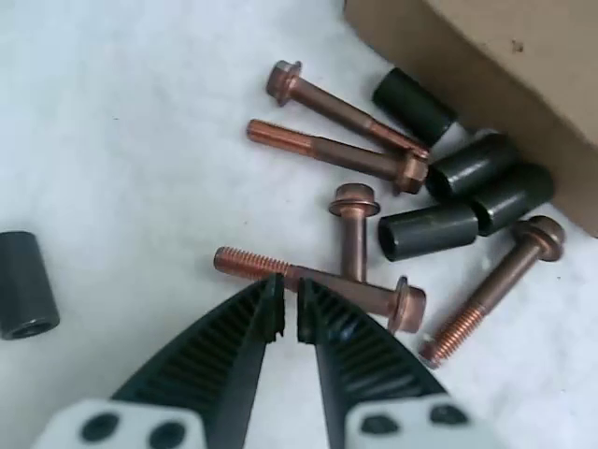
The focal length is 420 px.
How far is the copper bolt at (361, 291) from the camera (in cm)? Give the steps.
Actual size ≈ 6.8 cm
Opposite edges: (257, 254), (423, 313)
Size in pixels = √((423 − 257)² + (313 − 254)²) = 176 px
Depth = focal length × actual size ÷ size in pixels = 420 × 6.8 ÷ 176 = 16.2 cm
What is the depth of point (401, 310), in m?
0.157
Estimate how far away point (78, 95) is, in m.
0.191
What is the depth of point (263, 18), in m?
0.218
